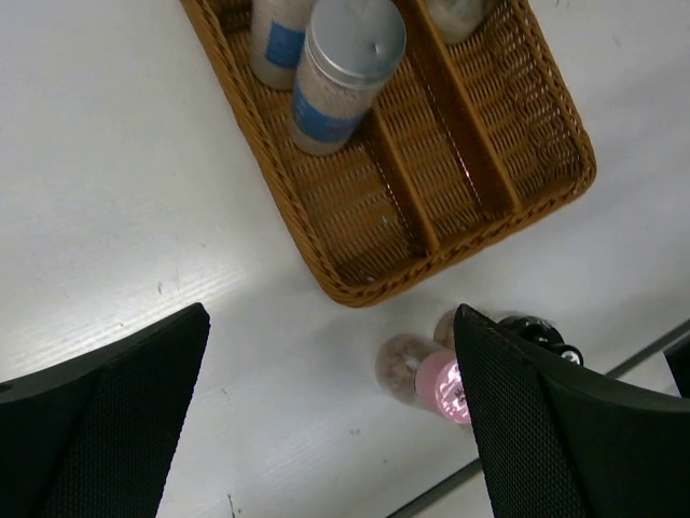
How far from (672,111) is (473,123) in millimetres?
324

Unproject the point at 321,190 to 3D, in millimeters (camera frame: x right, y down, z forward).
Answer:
(-21, -66, 385)

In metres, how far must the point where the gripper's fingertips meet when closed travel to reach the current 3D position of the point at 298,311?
0.232

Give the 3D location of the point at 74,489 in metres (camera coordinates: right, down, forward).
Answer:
(-0.050, 0.042, 0.078)

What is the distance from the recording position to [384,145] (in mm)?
356

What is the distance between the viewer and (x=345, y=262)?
1.258ft

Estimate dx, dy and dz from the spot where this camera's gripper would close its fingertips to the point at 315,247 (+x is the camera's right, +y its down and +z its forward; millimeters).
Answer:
(-17, -28, 176)

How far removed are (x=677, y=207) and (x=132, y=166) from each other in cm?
59.6

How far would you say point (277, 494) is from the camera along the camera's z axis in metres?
0.360

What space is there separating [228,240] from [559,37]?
0.432m

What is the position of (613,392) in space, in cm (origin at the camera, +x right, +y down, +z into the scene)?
(4.7, 2.3, 7.4)

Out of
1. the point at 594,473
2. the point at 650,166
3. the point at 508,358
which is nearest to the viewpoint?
the point at 594,473

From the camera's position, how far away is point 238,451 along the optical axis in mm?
355

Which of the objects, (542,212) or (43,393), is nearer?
(43,393)

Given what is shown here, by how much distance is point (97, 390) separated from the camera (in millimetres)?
84

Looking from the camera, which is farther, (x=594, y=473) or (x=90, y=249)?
(x=90, y=249)

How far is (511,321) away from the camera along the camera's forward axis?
0.324 metres

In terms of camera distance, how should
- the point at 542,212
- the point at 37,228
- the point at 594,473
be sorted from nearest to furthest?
1. the point at 594,473
2. the point at 37,228
3. the point at 542,212

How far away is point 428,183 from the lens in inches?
16.29

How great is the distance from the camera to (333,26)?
239 mm

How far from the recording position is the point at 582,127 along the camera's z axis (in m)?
0.396

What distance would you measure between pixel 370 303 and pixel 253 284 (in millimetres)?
107

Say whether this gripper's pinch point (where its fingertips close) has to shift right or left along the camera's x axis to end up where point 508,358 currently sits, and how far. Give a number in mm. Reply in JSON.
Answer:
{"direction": "right", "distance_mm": 43}

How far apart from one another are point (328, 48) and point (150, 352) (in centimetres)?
19.9

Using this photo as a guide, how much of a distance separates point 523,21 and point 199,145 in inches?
12.54

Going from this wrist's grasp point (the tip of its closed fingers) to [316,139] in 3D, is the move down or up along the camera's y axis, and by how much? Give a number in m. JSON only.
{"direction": "up", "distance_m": 0.116}

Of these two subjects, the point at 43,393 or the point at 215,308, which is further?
the point at 215,308
